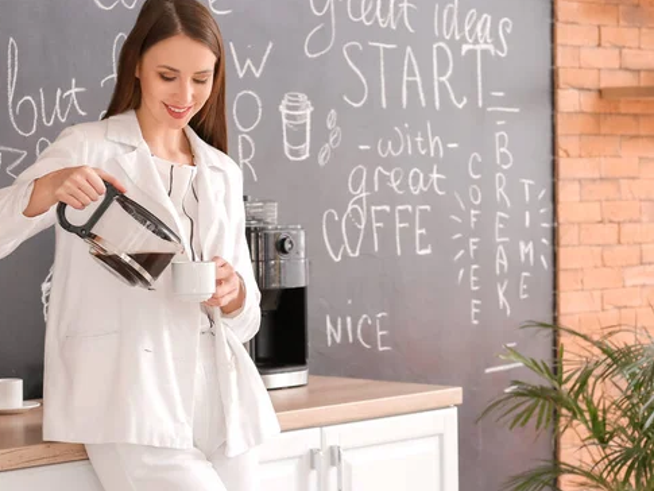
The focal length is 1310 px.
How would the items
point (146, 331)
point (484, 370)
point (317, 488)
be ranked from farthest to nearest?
point (484, 370), point (317, 488), point (146, 331)

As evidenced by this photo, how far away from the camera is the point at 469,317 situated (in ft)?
13.6

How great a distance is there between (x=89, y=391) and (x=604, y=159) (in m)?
2.59

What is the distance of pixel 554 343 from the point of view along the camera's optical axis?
175 inches

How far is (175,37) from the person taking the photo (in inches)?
95.5

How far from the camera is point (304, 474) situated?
287 centimetres

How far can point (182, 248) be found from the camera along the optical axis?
2.37 metres

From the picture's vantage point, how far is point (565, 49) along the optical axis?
172 inches

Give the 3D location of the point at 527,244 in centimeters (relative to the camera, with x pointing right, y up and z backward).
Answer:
(66, 0, -431)

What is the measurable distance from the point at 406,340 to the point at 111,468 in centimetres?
171

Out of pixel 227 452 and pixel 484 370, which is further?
pixel 484 370

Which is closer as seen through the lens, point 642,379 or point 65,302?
point 65,302

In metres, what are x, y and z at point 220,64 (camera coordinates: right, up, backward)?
(-0.20, 0.35, -2.51)

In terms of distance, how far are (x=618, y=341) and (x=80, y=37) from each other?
2274 millimetres

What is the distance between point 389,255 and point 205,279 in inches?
62.8

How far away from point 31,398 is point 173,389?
0.87 m

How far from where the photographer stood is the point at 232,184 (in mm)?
2599

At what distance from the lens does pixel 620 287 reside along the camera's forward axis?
4541 mm

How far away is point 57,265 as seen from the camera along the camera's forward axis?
241 centimetres

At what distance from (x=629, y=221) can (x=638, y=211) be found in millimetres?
64

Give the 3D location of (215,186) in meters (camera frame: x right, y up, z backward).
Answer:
(-0.22, 0.11, -2.54)

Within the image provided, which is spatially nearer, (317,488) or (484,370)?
(317,488)

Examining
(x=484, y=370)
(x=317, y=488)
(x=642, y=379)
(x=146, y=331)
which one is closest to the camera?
(x=146, y=331)
